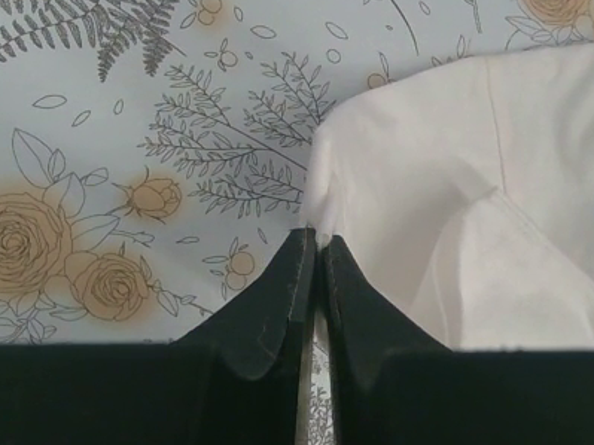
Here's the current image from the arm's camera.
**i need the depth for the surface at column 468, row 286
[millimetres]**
About 227 millimetres from the camera.

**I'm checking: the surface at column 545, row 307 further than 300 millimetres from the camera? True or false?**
false

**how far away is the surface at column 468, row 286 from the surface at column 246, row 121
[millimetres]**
Straight line: 112 millimetres.

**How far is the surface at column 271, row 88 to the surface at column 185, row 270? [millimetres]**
roughly 84 millimetres

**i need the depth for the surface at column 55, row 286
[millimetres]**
I'd estimate 235 millimetres.

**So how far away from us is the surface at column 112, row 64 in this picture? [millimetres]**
The camera is 234 millimetres from the surface at column 112, row 64.

